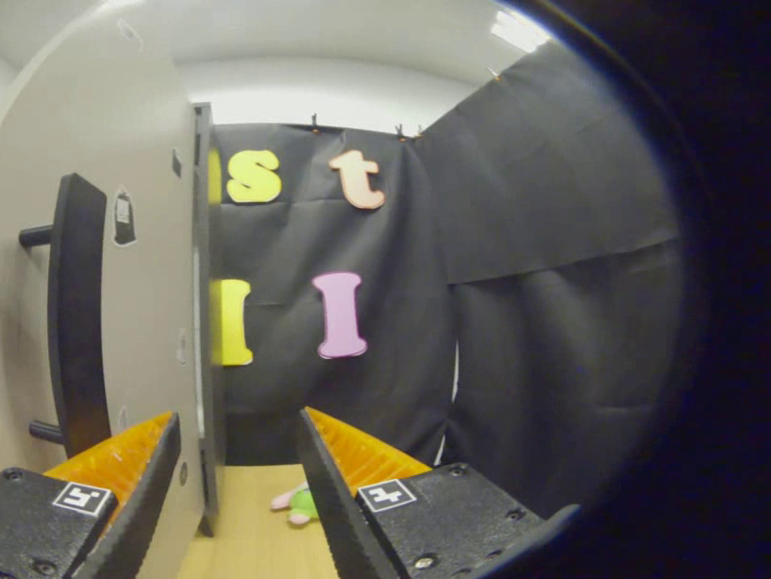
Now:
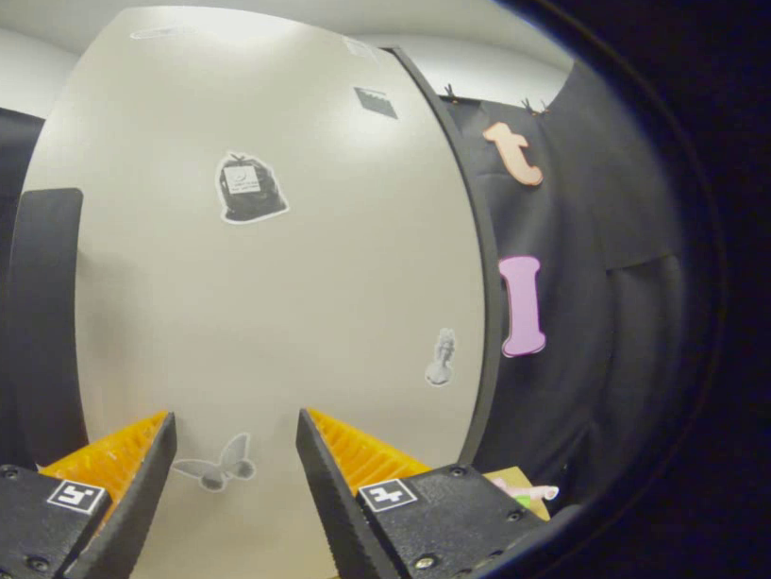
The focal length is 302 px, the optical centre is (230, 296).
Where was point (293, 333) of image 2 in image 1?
hidden
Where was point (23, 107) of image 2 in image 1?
out of view
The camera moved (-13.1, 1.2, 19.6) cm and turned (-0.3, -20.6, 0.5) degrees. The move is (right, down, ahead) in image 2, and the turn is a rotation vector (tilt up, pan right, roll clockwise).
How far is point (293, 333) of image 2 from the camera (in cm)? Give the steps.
In image 1: hidden, so can't triangulate
Estimated depth ≈ 18.5 cm
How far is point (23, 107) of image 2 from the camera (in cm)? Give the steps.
In image 1: out of view, so can't triangulate
Estimated depth ≈ 79.5 cm
